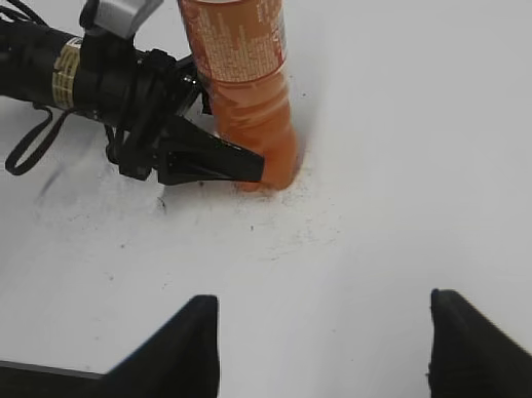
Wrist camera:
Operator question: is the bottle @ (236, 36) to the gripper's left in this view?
yes
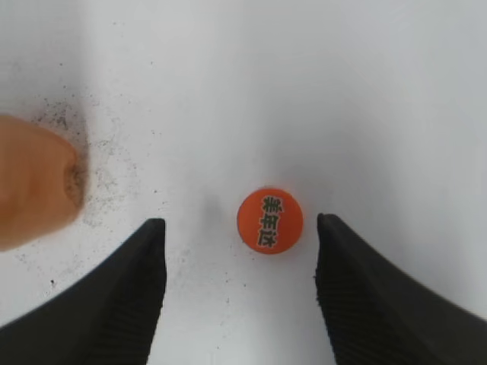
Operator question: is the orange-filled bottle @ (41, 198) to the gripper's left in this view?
yes
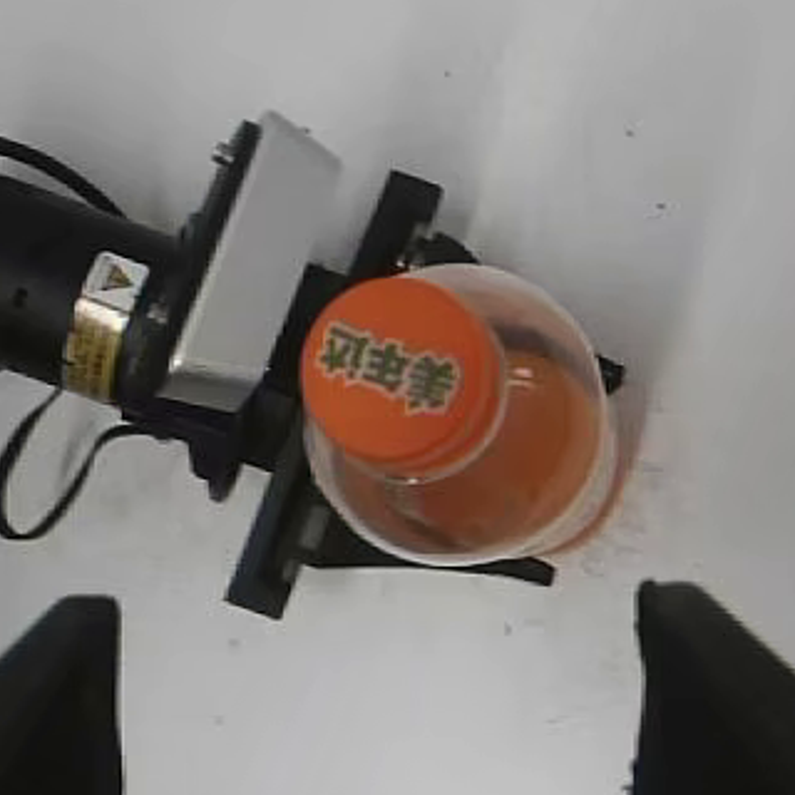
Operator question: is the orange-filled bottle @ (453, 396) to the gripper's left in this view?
no
